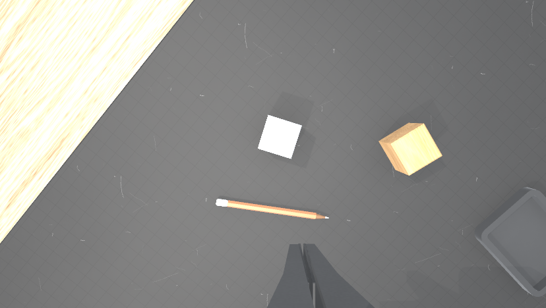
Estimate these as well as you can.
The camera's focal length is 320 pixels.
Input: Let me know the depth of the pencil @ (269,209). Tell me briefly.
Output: 34.8 cm or so.
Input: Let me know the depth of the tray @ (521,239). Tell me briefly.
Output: 35.9 cm or so.
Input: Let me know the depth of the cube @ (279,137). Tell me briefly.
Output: 31.2 cm or so.
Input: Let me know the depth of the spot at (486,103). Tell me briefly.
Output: 34.4 cm or so.
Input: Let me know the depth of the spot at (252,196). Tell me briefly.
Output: 35.3 cm or so.
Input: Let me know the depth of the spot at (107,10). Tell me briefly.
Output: 100.5 cm or so.
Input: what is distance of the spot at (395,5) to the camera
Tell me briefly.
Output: I'd say 33.2 cm.
